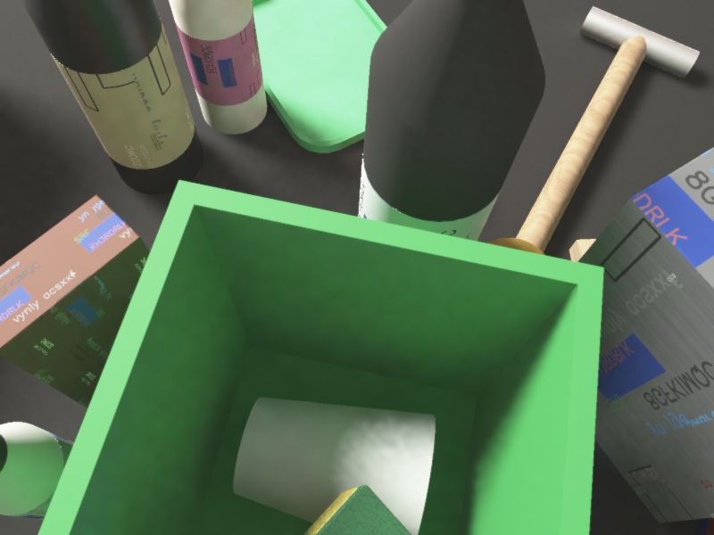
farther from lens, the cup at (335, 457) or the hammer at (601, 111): The hammer.
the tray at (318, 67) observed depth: 606 mm.
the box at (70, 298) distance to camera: 312 mm.
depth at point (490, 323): 343 mm.
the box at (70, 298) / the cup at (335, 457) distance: 174 mm.
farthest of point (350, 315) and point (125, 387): Point (350, 315).
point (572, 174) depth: 538 mm.
